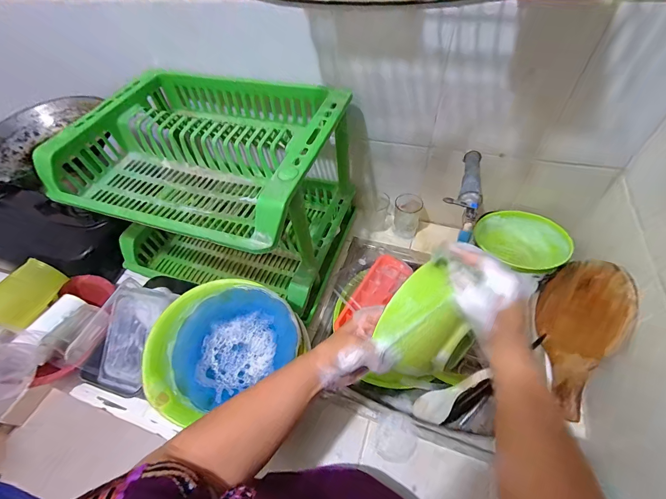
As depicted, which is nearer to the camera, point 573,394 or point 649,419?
point 649,419

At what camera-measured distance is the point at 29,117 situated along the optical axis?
711 millimetres

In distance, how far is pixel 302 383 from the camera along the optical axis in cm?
36.8

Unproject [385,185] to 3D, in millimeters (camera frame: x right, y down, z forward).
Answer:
(130, -157, 755)

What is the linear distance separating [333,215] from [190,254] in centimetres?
38.6

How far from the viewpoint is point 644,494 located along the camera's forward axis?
0.379m

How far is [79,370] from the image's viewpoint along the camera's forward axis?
1.883 feet

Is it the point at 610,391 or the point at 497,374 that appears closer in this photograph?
the point at 497,374

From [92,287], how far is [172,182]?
1.096 feet

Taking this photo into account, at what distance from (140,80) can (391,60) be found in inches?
20.97

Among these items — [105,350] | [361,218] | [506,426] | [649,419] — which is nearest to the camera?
[506,426]

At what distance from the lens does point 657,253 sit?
0.443 metres

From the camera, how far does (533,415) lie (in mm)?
288

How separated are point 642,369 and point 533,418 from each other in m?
0.274

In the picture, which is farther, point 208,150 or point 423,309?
point 208,150

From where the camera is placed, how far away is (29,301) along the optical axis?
2.042ft

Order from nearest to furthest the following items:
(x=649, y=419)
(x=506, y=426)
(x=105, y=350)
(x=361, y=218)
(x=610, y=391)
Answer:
(x=506, y=426), (x=649, y=419), (x=610, y=391), (x=105, y=350), (x=361, y=218)

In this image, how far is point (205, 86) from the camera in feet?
2.191

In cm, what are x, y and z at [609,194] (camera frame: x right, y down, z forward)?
(52.1, -10.3, 57.8)

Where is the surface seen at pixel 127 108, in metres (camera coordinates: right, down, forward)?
(-0.437, -0.300, 0.653)

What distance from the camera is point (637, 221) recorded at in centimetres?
50.0

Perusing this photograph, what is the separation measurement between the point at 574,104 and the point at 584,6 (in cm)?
13.8

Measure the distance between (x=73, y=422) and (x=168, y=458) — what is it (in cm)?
168.5
